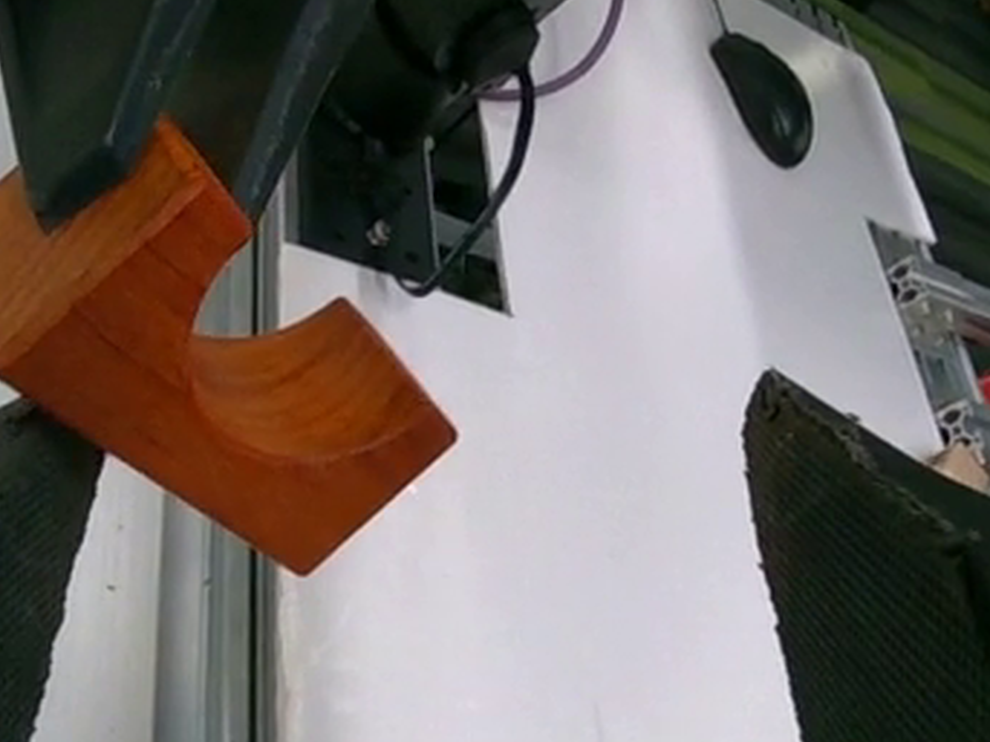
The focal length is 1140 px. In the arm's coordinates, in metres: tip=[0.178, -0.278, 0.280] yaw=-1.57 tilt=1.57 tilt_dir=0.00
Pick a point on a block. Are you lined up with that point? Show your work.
Block: pixel (295, 428)
Spot straight below the gripper: (402, 405)
Error right in the picture ≈ -0.012 m
Error up in the picture ≈ -0.005 m
Picture right, in the arm's axes = (cos(yaw), sin(yaw)) = (cos(-1.57), sin(-1.57)) = (0.001, -1.000)
Picture up, in the arm's axes = (-sin(yaw), cos(yaw)) = (1.000, 0.001)
Move = error right * picture right + error up * picture up = -0.012 * (0.001, -1.000) + (-0.005) * (1.000, 0.001) = (-0.005, 0.012) m
Target = tip + move = (0.178, -0.278) + (-0.005, 0.012) = (0.173, -0.266) m
Length of the move = sqrt((-0.005)^2 + 0.012^2) = 0.013 m
Lined up (within 0.02 m)? 0.013 < 0.02, so yes
